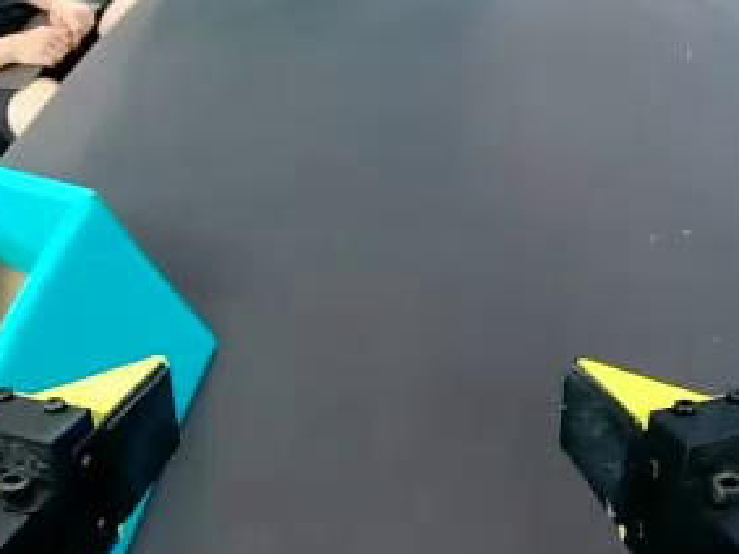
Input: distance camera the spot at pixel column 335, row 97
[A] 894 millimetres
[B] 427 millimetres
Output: [B]
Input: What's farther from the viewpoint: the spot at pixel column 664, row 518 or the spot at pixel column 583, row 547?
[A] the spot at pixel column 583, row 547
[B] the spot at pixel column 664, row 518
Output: [A]
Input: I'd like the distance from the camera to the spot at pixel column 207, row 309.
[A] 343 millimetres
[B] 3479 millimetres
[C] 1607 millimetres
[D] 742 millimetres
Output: [A]
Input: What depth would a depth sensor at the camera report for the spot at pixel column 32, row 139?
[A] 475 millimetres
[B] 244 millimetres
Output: [A]
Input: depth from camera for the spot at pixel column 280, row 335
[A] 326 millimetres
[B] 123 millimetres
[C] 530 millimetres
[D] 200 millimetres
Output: [A]
